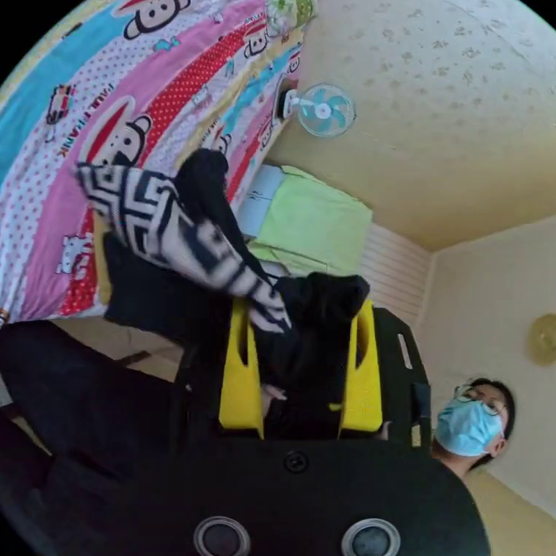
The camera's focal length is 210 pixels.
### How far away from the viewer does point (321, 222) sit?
Somewhere near 192.0 centimeters.

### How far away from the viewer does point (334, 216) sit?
Somewhere near 193.2 centimeters.

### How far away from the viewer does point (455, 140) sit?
Somewhere near 91.8 centimeters.

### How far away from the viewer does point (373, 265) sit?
Somewhere near 220.9 centimeters.

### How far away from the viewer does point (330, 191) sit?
Somewhere near 191.8 centimeters.

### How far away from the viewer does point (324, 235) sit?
Somewhere near 193.4 centimeters.

